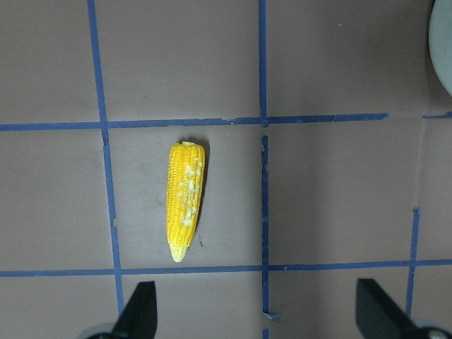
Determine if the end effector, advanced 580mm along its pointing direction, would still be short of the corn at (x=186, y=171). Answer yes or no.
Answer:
no
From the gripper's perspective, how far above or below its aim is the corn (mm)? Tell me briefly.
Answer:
23mm up relative to the gripper axis.
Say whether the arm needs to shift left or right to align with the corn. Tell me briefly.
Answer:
left
